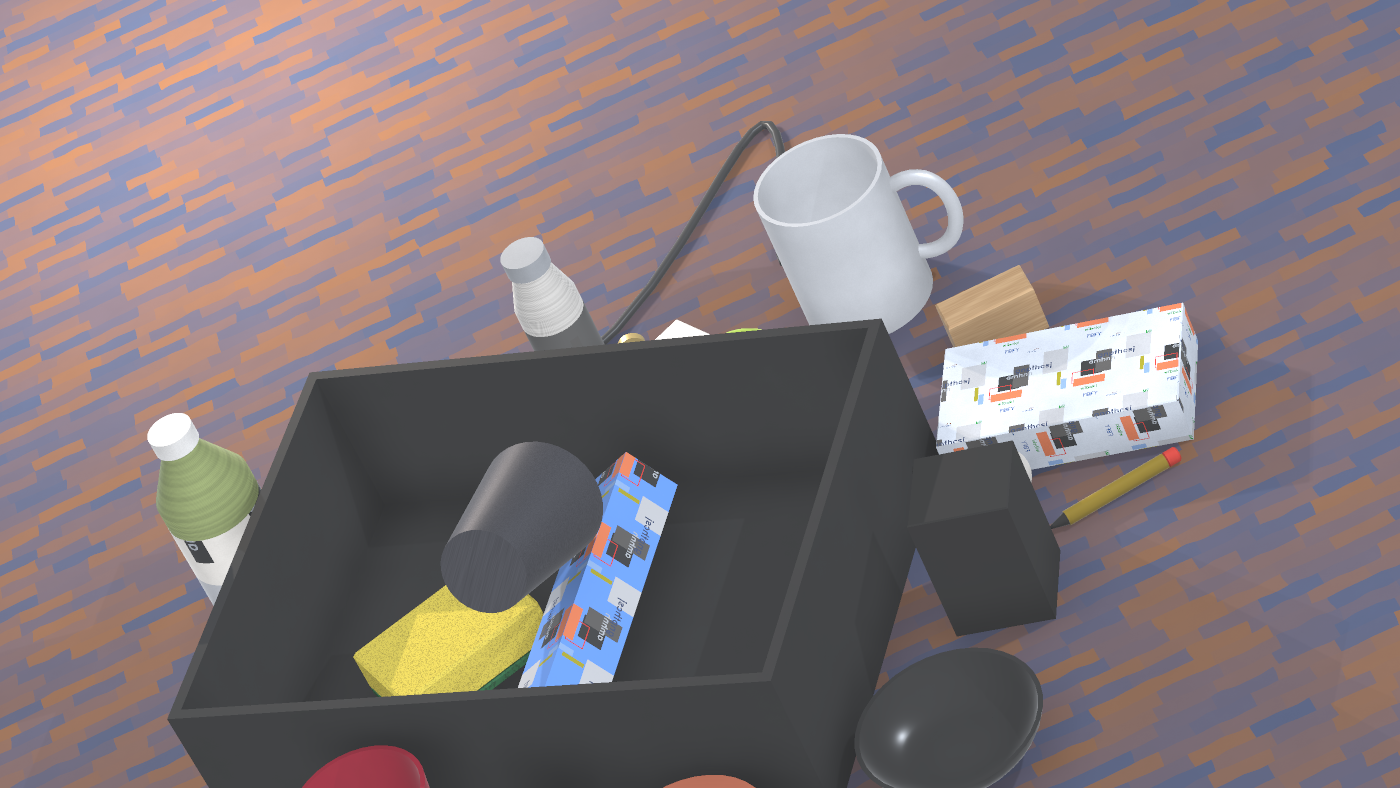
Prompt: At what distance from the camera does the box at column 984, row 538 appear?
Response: 300 centimetres

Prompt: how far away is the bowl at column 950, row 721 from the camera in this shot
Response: 300 centimetres

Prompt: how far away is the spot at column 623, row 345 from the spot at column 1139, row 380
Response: 33 centimetres

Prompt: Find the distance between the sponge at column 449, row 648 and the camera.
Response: 316 centimetres

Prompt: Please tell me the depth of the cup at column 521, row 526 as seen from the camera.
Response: 306 centimetres

